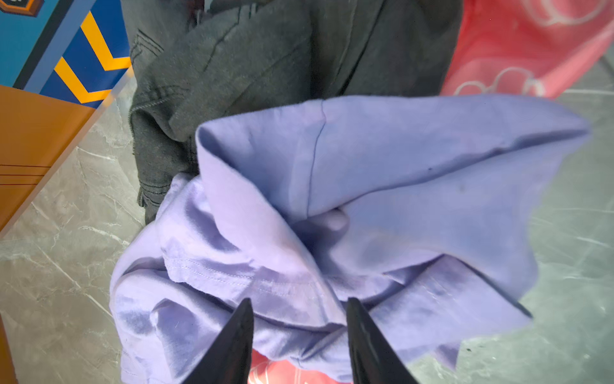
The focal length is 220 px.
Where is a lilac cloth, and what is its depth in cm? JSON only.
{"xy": [374, 199], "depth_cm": 9.9}
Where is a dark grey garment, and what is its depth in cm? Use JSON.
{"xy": [256, 56], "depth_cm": 10.8}
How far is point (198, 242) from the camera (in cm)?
16.3
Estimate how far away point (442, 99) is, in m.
0.10
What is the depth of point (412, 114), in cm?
10.0
